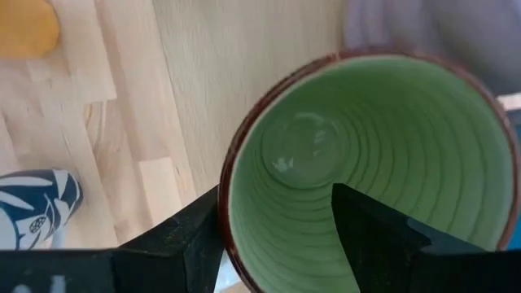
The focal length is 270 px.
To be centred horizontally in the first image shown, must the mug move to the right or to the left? right
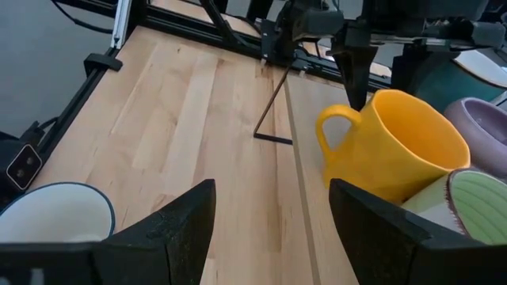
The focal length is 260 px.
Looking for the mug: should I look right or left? right
